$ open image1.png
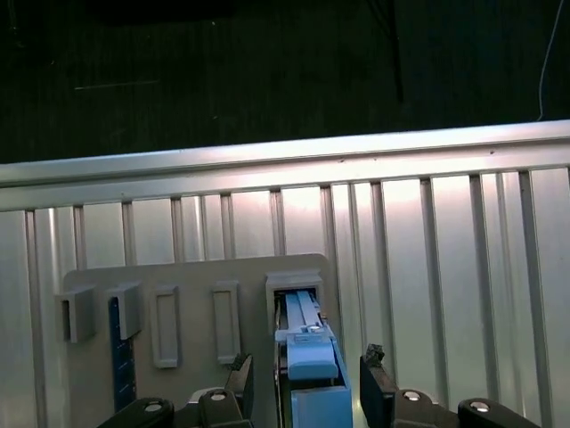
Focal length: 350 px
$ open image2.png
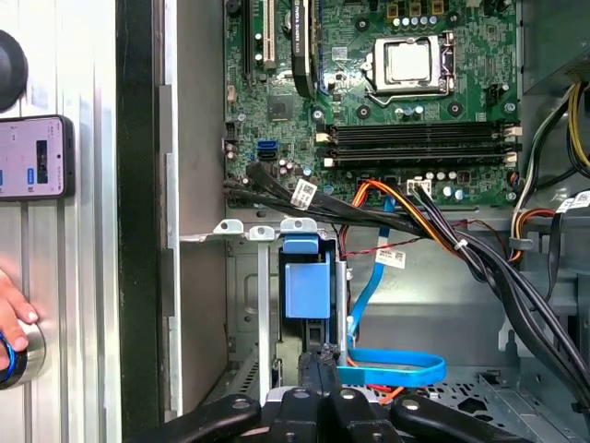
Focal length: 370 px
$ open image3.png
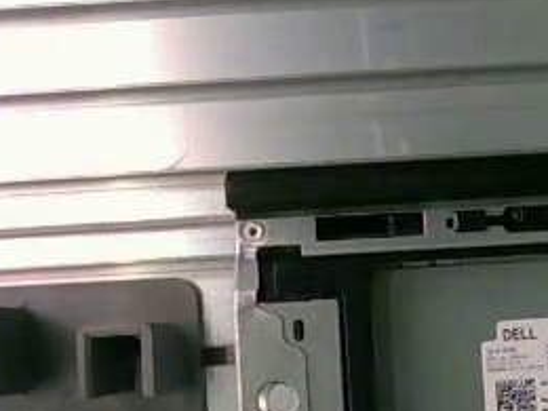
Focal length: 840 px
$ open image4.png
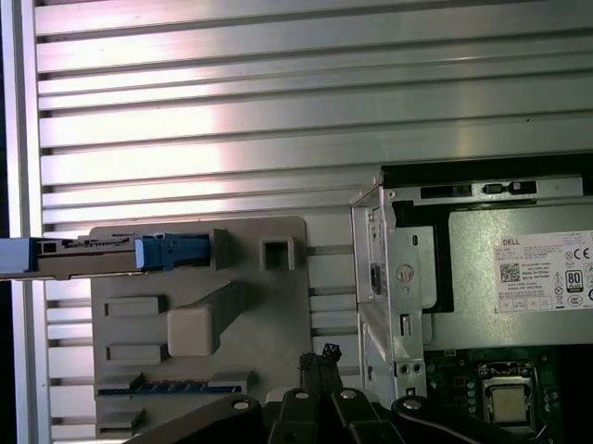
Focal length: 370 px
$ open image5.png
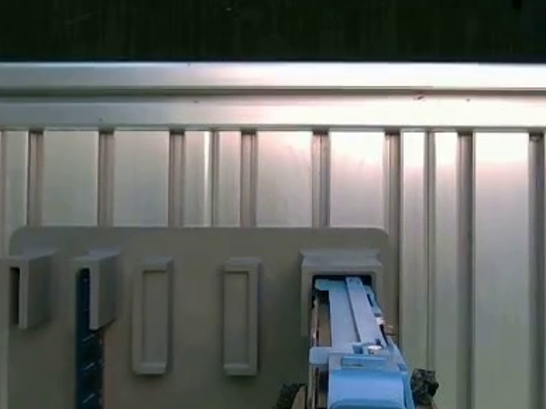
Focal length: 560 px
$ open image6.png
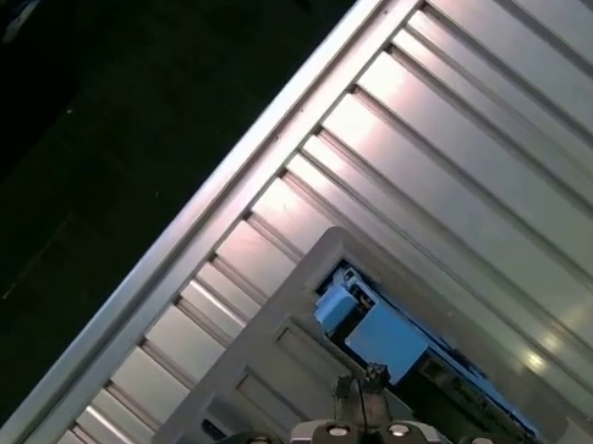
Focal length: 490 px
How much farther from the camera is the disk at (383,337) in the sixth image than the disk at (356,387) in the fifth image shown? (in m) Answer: 0.057 metres.
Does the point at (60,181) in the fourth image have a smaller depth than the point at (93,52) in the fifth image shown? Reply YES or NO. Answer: YES.
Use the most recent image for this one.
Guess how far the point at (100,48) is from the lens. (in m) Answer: 1.176 metres.
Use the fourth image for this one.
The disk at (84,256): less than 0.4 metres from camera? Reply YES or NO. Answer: YES.
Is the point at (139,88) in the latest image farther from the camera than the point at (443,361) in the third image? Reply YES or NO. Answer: YES.
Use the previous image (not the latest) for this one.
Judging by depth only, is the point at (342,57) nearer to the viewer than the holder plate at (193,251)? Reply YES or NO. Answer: NO.
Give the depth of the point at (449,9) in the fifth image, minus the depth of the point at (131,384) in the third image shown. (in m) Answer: 0.685 metres.
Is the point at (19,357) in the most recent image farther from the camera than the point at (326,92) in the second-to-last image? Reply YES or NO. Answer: YES.
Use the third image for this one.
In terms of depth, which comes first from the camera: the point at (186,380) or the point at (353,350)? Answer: The point at (353,350).
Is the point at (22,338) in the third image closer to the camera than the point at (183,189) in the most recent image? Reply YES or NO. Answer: YES.
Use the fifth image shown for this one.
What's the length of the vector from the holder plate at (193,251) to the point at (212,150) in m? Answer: 0.056 metres.
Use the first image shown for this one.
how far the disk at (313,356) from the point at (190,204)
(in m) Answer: 0.185 metres.
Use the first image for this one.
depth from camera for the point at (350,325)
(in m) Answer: 0.276 metres.
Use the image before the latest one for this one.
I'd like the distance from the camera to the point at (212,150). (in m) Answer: 0.311 metres.
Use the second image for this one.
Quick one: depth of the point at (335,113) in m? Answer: 0.309 metres.
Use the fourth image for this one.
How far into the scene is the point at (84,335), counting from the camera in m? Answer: 0.370 metres.
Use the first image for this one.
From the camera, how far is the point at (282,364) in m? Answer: 0.135 metres.
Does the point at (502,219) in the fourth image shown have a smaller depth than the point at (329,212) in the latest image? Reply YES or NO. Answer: YES.
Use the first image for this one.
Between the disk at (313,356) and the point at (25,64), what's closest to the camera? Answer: The disk at (313,356).
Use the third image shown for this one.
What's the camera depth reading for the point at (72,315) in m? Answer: 0.380 metres.
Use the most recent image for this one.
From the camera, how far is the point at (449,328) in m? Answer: 0.336 metres.
